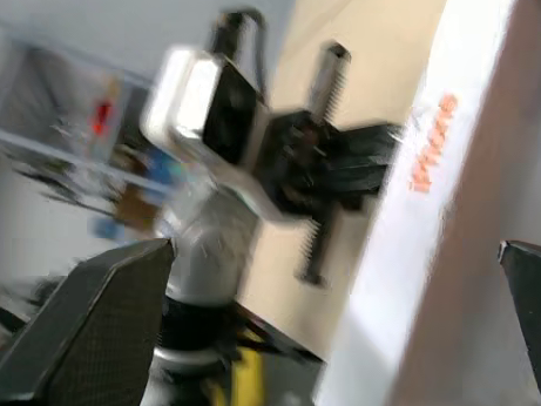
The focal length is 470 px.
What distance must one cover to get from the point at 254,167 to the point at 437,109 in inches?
4.45

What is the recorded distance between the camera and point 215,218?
303 mm

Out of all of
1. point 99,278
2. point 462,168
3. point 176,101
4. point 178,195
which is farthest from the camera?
point 178,195

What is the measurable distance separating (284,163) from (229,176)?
0.094 ft

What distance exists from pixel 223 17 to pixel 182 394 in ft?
0.786

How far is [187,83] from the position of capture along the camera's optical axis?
210 millimetres

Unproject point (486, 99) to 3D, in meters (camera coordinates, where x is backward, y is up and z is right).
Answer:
(-0.134, 0.031, 0.065)

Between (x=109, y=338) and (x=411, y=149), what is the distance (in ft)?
0.368

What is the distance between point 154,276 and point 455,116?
101 mm

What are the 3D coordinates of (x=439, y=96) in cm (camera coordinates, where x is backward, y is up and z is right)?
(-14.7, 3.4, 5.5)

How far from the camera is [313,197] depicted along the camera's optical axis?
0.250 metres

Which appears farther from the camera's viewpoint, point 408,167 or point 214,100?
point 214,100

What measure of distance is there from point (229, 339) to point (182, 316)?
0.050 m

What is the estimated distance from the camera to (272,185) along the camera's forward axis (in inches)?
9.45

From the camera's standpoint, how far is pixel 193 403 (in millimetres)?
317

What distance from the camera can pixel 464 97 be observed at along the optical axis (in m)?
0.138

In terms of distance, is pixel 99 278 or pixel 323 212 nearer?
pixel 99 278

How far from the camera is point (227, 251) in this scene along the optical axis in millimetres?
311

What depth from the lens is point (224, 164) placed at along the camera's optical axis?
224 millimetres

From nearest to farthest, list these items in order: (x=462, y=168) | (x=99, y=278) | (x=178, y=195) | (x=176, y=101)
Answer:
(x=99, y=278)
(x=462, y=168)
(x=176, y=101)
(x=178, y=195)

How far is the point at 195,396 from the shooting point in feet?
1.046

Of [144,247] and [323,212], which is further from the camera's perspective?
[323,212]

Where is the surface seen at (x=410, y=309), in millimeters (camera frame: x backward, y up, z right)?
(-128, -30, 40)
